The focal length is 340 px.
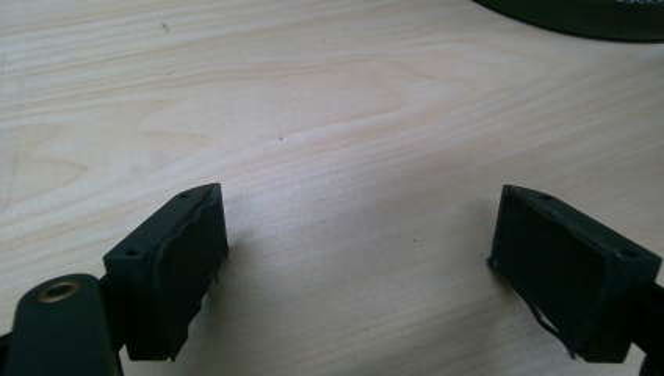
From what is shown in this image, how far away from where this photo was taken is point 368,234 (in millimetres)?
109

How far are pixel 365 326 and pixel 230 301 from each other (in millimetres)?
40

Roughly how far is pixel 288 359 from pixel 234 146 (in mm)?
74

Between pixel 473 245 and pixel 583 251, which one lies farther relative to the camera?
pixel 473 245

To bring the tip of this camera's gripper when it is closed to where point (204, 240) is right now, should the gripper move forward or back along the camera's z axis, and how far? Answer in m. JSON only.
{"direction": "back", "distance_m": 0.036}

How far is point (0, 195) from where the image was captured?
115 mm

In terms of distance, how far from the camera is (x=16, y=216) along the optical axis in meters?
0.111

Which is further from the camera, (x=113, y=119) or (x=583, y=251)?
(x=113, y=119)

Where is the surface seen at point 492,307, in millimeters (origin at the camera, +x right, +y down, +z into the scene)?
(47, 35, 98)

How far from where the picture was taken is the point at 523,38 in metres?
0.150

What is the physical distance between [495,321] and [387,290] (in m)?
0.032

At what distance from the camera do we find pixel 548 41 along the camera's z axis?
0.491 feet

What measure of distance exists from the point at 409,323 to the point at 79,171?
12.2 centimetres

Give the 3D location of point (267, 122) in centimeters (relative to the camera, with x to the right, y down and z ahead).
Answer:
(-2.5, -2.5, 12.9)

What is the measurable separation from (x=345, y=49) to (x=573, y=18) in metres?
0.101

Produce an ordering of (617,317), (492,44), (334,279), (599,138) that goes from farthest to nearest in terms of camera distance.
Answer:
(492,44)
(599,138)
(334,279)
(617,317)

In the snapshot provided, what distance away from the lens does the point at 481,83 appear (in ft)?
0.453

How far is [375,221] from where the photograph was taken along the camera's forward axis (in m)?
0.111

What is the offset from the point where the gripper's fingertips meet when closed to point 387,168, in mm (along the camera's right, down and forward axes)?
(10, -14, 6)

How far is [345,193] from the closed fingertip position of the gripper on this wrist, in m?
0.008

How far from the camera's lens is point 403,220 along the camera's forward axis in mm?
111

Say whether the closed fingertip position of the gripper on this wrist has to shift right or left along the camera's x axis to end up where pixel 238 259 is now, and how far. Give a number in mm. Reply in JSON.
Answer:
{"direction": "left", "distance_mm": 38}

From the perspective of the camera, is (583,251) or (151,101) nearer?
(583,251)

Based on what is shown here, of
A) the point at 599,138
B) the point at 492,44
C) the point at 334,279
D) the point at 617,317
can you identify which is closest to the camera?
the point at 617,317

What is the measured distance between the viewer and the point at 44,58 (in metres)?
0.145

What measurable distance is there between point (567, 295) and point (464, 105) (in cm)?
8.3

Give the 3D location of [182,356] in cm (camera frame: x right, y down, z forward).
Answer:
(-4.1, 4.6, 9.2)
